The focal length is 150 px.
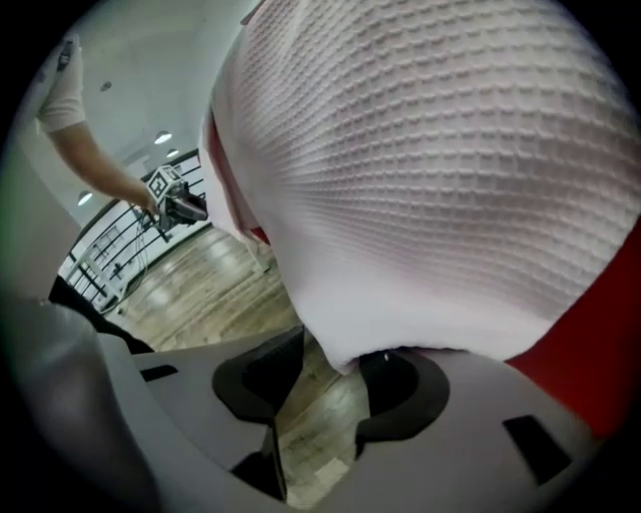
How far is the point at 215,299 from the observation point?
0.852m

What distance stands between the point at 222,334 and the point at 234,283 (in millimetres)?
364

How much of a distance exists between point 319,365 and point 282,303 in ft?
1.244

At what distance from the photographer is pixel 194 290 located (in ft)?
3.049

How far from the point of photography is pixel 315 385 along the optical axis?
18.93 inches

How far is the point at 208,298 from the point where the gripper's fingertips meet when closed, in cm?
113.4

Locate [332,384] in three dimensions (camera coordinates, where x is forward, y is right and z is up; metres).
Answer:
(0.477, 0.018, -0.503)

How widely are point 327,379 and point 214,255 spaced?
1.360 meters

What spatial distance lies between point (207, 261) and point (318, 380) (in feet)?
4.405

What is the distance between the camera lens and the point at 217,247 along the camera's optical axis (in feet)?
4.313

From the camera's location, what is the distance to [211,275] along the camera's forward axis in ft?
3.379

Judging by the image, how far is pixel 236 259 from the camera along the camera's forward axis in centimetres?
114.1

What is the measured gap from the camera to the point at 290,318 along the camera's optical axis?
72.0 centimetres

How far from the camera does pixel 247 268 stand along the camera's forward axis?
3.415ft

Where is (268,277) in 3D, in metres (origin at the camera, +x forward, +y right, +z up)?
(0.951, -0.384, -0.151)

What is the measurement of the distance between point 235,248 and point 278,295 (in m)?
0.749

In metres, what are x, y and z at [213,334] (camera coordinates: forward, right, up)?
(0.671, -0.636, -0.449)

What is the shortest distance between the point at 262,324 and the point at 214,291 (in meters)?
0.510

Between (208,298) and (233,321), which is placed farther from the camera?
(208,298)

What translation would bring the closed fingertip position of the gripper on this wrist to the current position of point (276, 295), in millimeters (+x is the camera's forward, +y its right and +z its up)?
(731, -285, -185)

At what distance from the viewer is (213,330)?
27.20 inches
